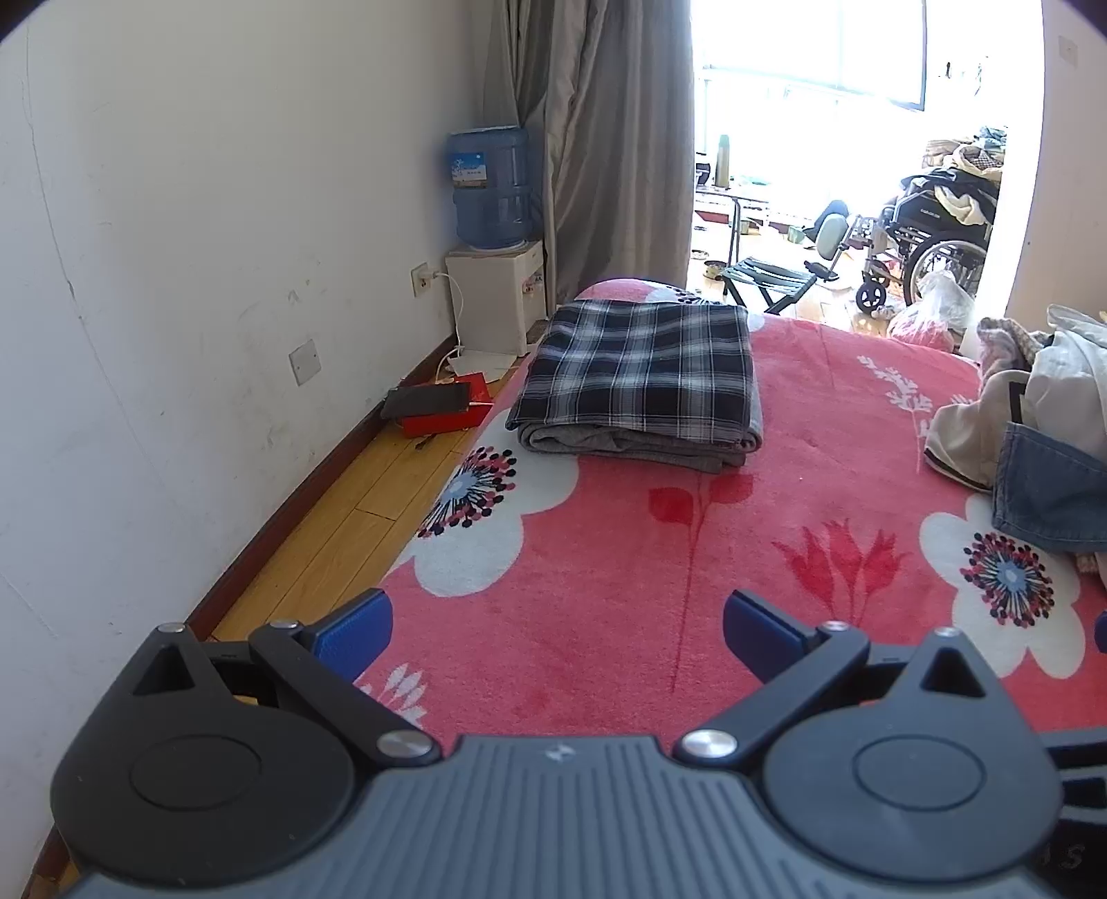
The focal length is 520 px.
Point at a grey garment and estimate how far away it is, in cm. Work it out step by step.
Location: (544, 438)
Edge pixels: (519, 432), (744, 460)
Apparent size = √((744 − 519)² + (460 − 432)²) = 227 px
Real size ≈ 23.0 cm
Depth = focal length × real size ÷ apparent size = 520 × 23.0 ÷ 227 = 52.7 cm
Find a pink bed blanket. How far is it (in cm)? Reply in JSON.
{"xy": [562, 604], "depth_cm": 39.6}
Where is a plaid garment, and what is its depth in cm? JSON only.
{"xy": [670, 369], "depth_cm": 51.9}
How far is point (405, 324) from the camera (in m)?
1.443
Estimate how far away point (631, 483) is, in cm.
49.1
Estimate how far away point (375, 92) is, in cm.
99.1
